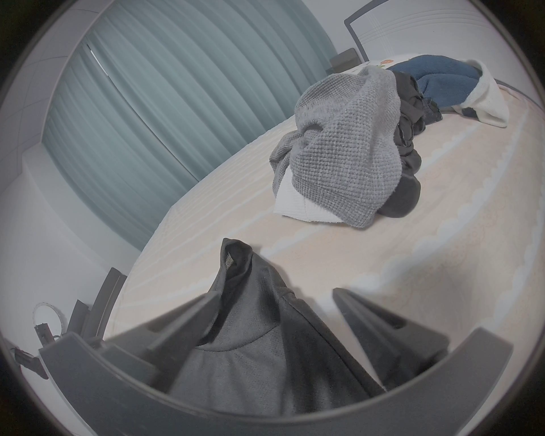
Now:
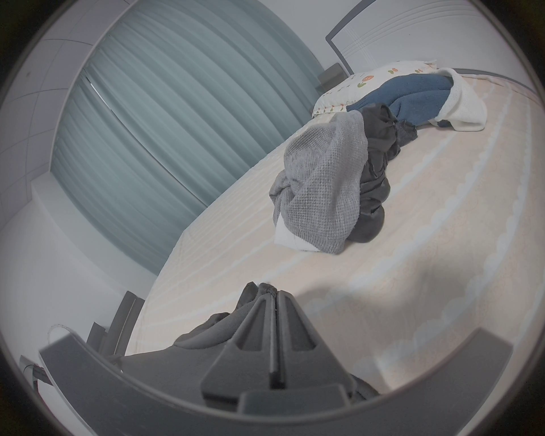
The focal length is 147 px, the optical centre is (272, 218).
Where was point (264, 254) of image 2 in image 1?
[259, 227]
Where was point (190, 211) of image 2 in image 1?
[181, 186]
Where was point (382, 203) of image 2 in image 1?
[415, 174]
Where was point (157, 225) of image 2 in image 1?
[146, 200]
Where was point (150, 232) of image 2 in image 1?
[138, 206]
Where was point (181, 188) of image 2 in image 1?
[172, 161]
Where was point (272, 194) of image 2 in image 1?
[273, 159]
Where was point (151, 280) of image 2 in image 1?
[135, 257]
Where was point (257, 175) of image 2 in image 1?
[256, 148]
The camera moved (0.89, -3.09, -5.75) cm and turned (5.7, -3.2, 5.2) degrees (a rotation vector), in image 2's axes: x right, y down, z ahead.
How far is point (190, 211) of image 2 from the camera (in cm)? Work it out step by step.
Match in image 1: (181, 186)
Lens distortion: too large to triangulate
Depth by eye ~ 147.4 cm
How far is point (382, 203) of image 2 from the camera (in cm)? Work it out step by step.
Match in image 1: (415, 174)
Lens distortion: too large to triangulate
Depth by eye ~ 17.3 cm
